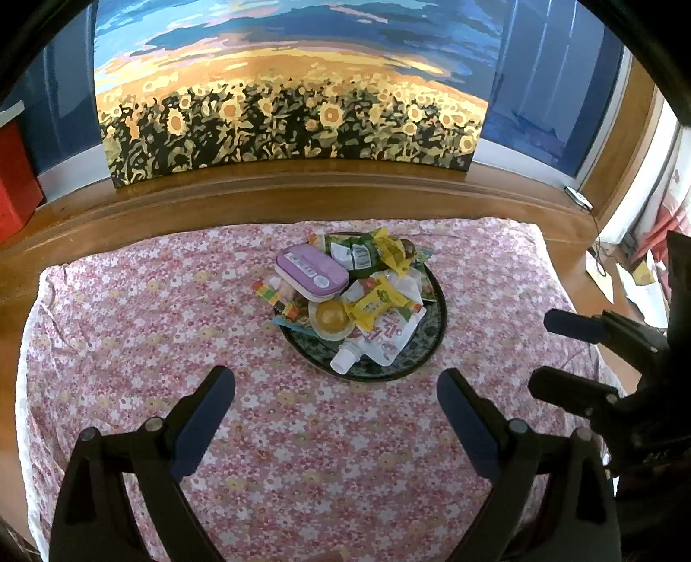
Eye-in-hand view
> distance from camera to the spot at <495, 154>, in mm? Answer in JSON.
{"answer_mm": 375}
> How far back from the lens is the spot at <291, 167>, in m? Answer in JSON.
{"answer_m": 0.271}
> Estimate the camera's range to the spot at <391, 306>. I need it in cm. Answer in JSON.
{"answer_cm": 21.6}
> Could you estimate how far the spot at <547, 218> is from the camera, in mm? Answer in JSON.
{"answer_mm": 390}
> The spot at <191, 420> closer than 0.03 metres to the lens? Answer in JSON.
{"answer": false}
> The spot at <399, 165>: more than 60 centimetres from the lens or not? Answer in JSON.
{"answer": false}
